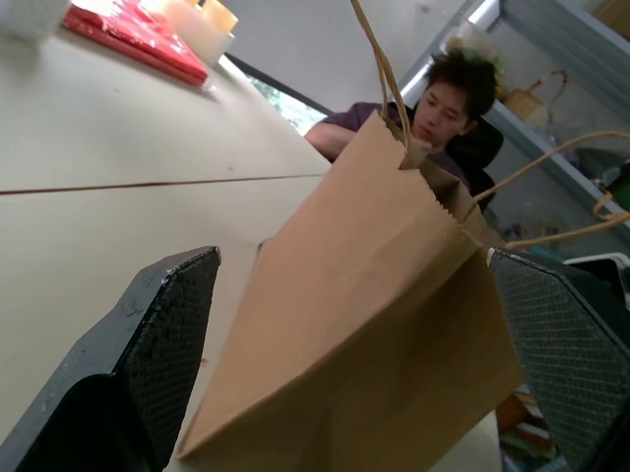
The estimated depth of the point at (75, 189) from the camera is 9.5 inches.
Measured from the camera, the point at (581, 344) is 2.7 inches away.
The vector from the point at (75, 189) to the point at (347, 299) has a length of 7.9 inches.
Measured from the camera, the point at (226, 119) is 20.9 inches away.
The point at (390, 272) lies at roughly 4.8 inches from the camera.
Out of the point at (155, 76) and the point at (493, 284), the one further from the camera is the point at (155, 76).
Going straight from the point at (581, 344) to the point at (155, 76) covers 19.9 inches.
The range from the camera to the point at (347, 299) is 5.3 inches.
